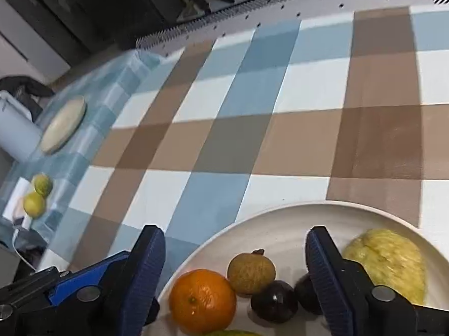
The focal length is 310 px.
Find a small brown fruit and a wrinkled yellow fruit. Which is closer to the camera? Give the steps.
Small brown fruit: at (251, 272), depth ~ 17.6 cm
Wrinkled yellow fruit: at (388, 263), depth ~ 12.0 cm
Comparison: 12.0 < 17.6
Answer: wrinkled yellow fruit
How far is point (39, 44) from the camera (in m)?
2.483
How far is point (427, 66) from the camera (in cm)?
22.3
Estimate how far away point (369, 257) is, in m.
0.126
